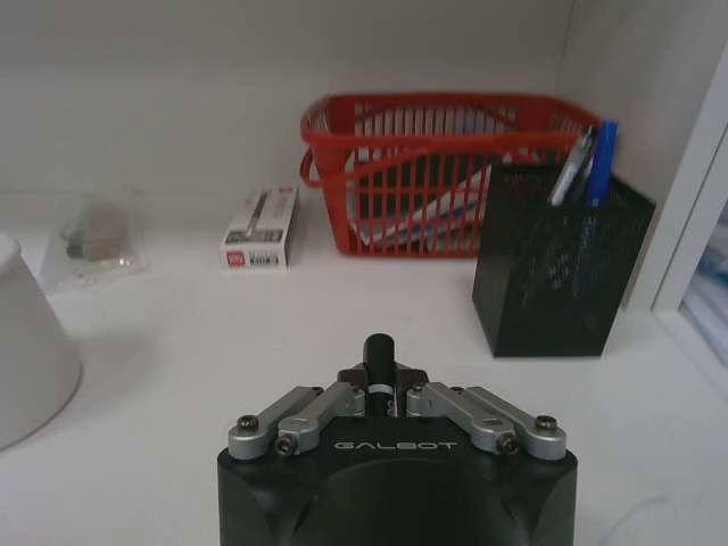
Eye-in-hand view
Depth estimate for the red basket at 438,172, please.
approx. 34.5 centimeters
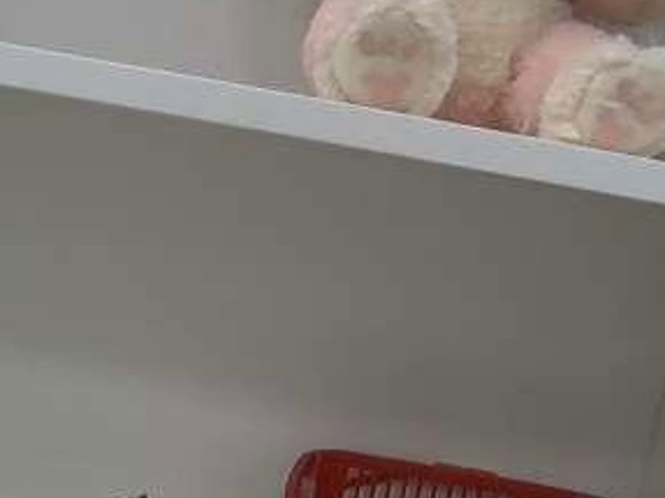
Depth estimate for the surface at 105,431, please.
approx. 66.1 centimeters
